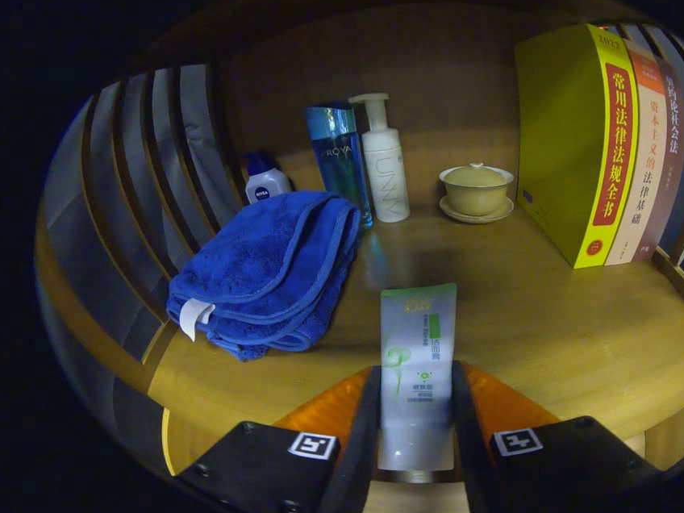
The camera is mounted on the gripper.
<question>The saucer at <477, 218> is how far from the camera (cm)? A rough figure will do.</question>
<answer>about 35 cm</answer>
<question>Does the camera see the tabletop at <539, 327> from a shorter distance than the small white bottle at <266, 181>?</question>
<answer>yes</answer>
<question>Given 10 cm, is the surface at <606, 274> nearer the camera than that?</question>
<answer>no</answer>
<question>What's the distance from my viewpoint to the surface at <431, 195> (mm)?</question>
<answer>about 430 mm</answer>
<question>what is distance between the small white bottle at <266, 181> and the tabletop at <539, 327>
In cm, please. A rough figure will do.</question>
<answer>about 45 cm</answer>
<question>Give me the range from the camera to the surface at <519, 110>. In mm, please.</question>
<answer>about 283 mm</answer>
